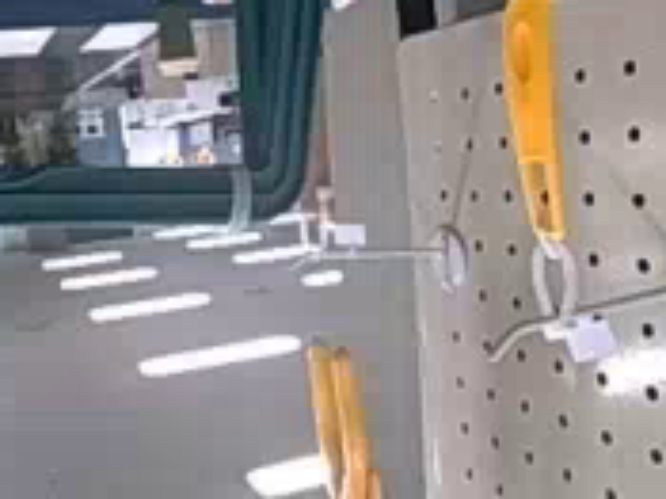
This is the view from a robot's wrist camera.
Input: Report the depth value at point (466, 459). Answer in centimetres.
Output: ~53.1 cm
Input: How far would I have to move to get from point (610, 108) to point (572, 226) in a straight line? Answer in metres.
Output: ~0.061 m
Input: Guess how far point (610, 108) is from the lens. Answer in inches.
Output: ~15.2 in
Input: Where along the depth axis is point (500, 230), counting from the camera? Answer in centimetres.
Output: ~46.7 cm
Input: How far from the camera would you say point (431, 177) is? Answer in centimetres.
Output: ~51.3 cm
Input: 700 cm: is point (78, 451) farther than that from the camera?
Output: no
